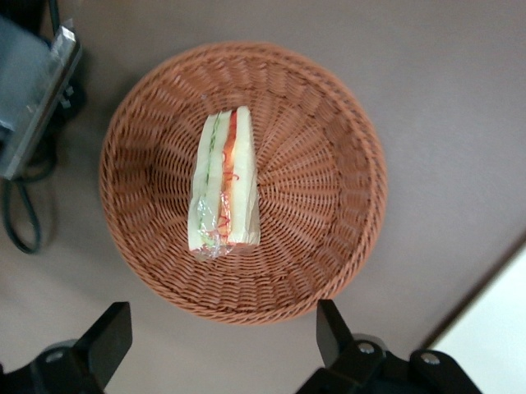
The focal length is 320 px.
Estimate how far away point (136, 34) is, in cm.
34.3
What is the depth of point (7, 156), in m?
0.302
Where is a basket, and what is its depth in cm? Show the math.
Pixel: (328, 164)
Edges: (99, 183), (386, 183)
Size in the image = 386 - 99 = 287 px
Actual size: about 29.0 cm
Depth = focal length * actual size / size in the image = 320 * 29.0 / 287 = 32.3 cm
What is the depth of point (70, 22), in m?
0.344
